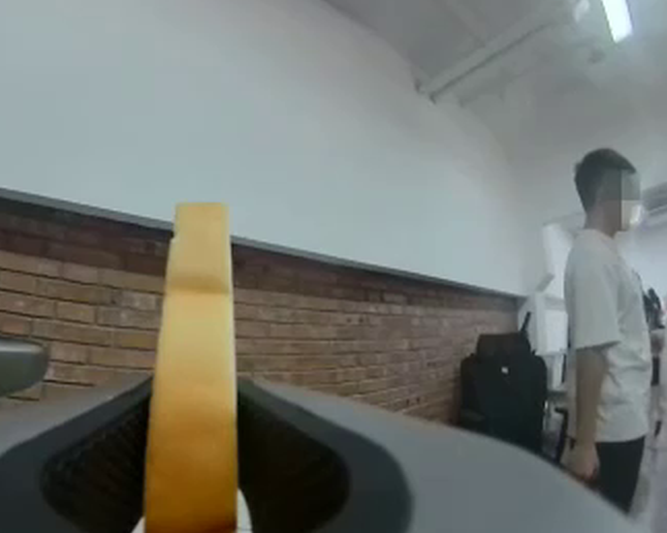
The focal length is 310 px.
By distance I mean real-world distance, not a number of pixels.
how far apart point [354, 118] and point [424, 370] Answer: 1.367m
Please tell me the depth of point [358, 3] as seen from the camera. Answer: 1.719m
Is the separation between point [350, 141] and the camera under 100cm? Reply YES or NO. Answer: NO
